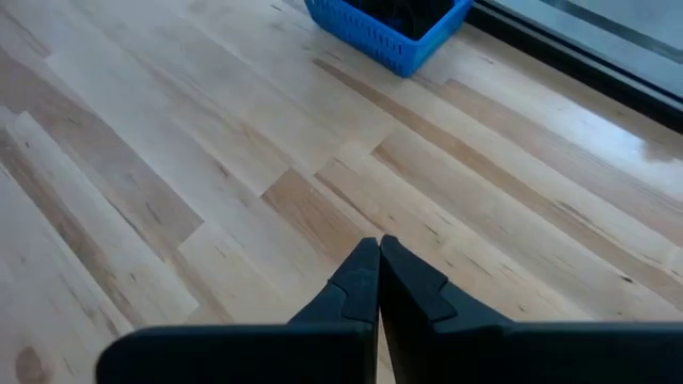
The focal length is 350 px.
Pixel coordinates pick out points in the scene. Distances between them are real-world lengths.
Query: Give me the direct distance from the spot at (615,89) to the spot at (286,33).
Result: about 31.7 centimetres
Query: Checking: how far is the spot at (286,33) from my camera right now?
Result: about 36.2 centimetres
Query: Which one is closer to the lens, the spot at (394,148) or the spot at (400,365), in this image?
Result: the spot at (400,365)
